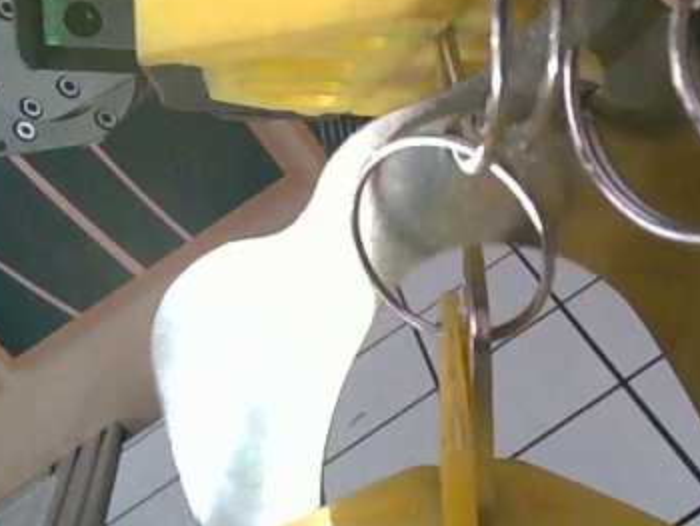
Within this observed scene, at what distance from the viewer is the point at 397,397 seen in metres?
0.565

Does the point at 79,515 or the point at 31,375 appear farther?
the point at 31,375

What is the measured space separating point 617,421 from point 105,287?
514 millimetres

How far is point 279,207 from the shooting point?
76.2cm

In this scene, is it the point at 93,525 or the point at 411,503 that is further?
the point at 93,525

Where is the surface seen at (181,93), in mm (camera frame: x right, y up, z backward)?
(-19, 20, -93)

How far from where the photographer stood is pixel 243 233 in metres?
0.767

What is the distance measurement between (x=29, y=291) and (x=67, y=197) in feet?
0.322

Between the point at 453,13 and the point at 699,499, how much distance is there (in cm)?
35.8

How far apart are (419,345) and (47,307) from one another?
372 millimetres

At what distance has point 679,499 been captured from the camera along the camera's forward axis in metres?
0.362

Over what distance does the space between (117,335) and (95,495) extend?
0.147 metres

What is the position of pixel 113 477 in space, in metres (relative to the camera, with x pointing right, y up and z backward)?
(-0.206, -0.187, -0.738)

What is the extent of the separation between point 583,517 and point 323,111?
55 mm

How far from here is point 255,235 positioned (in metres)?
0.769

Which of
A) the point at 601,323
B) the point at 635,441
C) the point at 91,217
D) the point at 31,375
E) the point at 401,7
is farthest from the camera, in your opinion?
the point at 31,375

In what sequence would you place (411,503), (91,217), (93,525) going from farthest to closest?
(91,217), (93,525), (411,503)

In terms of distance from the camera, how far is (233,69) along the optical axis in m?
0.081

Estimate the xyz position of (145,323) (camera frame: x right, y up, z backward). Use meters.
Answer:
(-0.193, -0.056, -0.790)

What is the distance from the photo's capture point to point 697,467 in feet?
1.205

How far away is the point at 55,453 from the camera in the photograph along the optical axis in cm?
83.3

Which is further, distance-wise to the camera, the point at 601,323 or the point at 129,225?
the point at 129,225

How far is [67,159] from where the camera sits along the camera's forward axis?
0.719 meters
